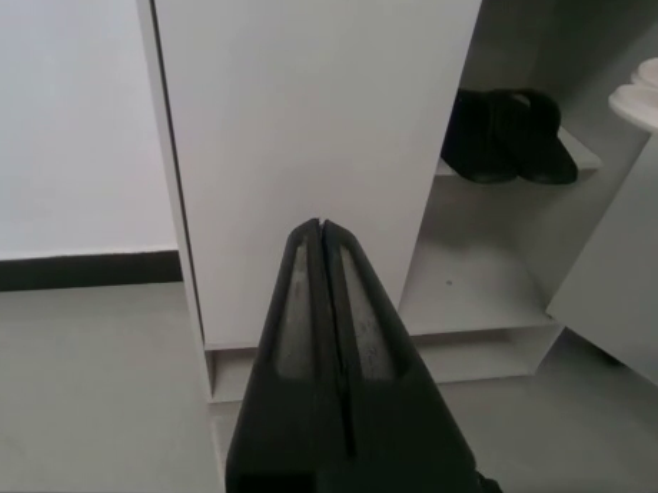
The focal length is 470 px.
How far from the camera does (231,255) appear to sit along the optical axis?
0.453 metres

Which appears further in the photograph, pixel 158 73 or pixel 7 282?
pixel 7 282

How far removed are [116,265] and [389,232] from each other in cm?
50.8

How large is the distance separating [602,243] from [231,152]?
431 mm

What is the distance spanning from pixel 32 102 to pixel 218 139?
376mm

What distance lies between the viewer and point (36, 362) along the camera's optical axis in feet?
2.189

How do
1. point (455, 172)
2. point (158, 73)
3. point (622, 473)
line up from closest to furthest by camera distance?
1. point (158, 73)
2. point (455, 172)
3. point (622, 473)

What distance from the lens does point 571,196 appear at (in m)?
0.618

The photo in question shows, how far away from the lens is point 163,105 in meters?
0.337

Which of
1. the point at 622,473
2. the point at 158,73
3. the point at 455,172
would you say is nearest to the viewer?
the point at 158,73

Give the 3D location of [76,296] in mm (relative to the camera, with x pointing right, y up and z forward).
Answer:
(-433, -86, 762)

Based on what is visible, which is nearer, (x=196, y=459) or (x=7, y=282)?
(x=196, y=459)

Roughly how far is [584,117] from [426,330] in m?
0.318

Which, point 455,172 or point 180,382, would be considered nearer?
point 455,172

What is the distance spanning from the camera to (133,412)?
0.631m

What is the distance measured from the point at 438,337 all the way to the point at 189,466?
0.412 meters

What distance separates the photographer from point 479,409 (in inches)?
27.64

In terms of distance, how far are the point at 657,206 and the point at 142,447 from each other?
0.659 m

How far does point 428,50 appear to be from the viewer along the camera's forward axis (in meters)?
0.364

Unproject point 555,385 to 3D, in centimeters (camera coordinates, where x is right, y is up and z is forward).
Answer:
(34.5, -21.3, 74.9)

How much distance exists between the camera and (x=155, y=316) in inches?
29.53

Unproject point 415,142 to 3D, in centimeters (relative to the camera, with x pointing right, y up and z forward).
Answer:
(7.3, 9.0, 41.6)

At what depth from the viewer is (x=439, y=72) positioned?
0.378 metres
